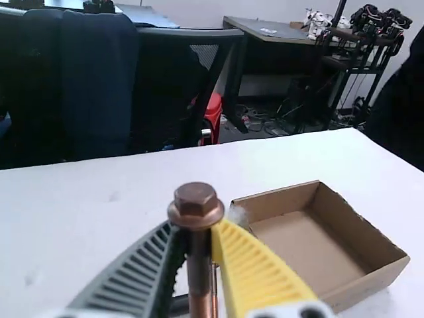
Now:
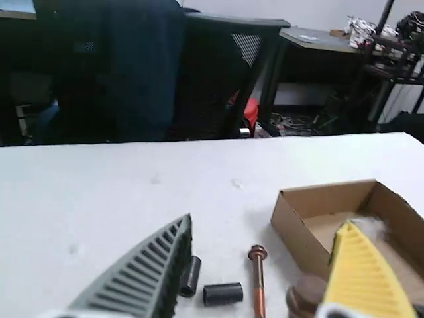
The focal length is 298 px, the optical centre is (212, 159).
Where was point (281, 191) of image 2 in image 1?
[232, 201]
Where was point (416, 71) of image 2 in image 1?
[369, 60]
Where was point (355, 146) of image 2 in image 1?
[305, 145]
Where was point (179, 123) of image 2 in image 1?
[140, 129]
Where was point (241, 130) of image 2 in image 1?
[203, 131]
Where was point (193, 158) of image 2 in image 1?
[152, 169]
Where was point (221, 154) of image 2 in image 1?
[180, 163]
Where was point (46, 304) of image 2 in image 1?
out of view
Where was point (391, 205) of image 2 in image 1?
[332, 203]
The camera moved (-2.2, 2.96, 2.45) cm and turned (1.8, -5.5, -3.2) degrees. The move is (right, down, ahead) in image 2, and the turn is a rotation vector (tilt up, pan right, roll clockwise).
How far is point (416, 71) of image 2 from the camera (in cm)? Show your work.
Match in image 1: (369, 60)
Lens distortion: small
With the camera's turn undone = (369, 60) rotated by (-1.8, 5.5, 3.2) degrees = (411, 75)
Shift in x = 411 − 416 = -5 px, too small to triangulate
Estimated depth ≈ 212.7 cm
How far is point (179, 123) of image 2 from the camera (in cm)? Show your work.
Match in image 1: (140, 129)
Lens distortion: small
With the camera's turn undone = (140, 129) rotated by (-1.8, 5.5, 3.2) degrees = (171, 136)
Shift in y = 136 − 123 = 13 px
Pixels from centre = 136 − 159 = -23 px
Depth = (focal length × move down − pixels from centre × move ahead) ÷ shift = (298 × 2.96 − (-23) × 2.45) ÷ 13 = (882.08 − (-56.35)) ÷ 13 = 938.43 ÷ 13 = 72.2 cm
